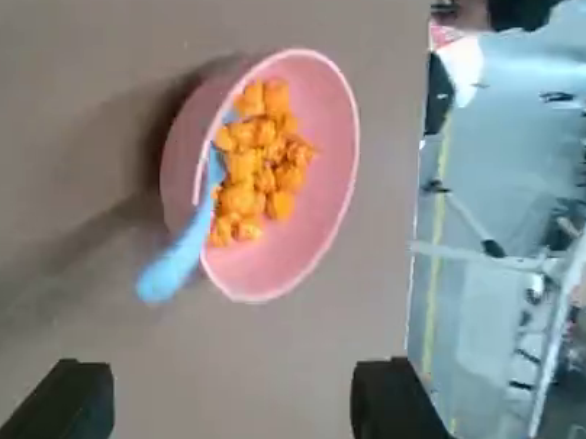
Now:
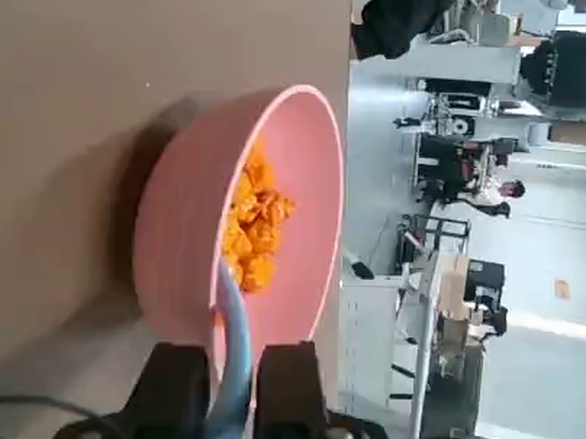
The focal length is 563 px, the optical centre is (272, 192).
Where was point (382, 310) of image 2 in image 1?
[508, 292]
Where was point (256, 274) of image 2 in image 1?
[277, 205]
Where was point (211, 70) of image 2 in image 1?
[250, 33]
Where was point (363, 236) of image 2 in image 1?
[504, 216]
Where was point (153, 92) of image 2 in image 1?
[189, 49]
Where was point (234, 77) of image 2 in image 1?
[277, 40]
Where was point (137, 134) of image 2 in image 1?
[172, 81]
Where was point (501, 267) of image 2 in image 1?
out of view
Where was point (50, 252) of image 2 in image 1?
[93, 161]
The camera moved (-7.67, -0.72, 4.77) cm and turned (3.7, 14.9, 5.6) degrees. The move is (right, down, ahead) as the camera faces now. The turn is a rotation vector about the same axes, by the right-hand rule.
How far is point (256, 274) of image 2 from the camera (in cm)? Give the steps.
Same point in image 1: (277, 205)
Lens distortion: small
With the camera's turn undone = (277, 205) rotated by (-3.7, -14.9, -5.6) degrees = (131, 249)
Parallax in x = 131 − 256 = -125 px
Pixels from centre = 131 − 272 = -141 px
Depth = (focal length × move right − pixels from centre × move ahead) ÷ parallax = (563 × (-7.67) − (-141) × 4.77) ÷ (-125) = (-4318.21 − (-672.57)) ÷ (-125) = -3645.64 ÷ (-125) = 29.2 cm
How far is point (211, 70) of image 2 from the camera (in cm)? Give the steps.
Same point in image 1: (250, 33)
Lens distortion: small
With the camera's turn undone = (250, 33) rotated by (-3.7, -14.9, -5.6) degrees = (86, 75)
Parallax in x = 86 − 211 = -125 px
Pixels from centre = 86 − 272 = -186 px
Depth = (focal length × move right − pixels from centre × move ahead) ÷ parallax = (563 × (-7.67) − (-186) × 4.77) ÷ (-125) = (-4318.21 − (-887.22)) ÷ (-125) = -3430.99 ÷ (-125) = 27.4 cm
